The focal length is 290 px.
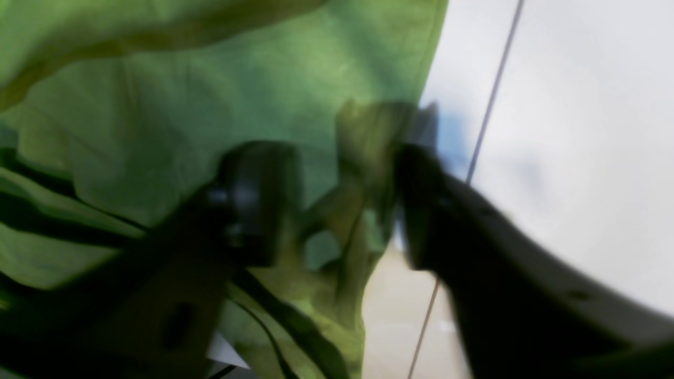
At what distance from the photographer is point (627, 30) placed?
3.17 inches

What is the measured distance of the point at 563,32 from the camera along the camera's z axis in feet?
0.274

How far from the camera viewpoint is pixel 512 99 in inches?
3.67

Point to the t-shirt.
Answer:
(210,79)

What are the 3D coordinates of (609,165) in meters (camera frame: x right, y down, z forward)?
(0.091, -0.008, 0.096)

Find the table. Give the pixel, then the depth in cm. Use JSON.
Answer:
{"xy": [579, 132], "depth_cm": 9.3}

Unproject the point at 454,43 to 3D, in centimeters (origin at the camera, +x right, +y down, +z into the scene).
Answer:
(3.7, -4.6, 9.0)

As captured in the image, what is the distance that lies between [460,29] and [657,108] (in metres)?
0.065

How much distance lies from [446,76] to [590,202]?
69mm

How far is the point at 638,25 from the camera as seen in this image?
80mm

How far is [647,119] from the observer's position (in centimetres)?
8.8

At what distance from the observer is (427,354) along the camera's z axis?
0.484 feet

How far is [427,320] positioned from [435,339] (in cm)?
1.3

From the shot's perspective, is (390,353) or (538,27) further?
(390,353)

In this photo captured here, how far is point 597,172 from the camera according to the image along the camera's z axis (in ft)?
0.319

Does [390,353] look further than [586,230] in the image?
Yes

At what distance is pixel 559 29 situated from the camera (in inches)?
3.28

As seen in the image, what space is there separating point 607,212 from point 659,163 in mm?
21
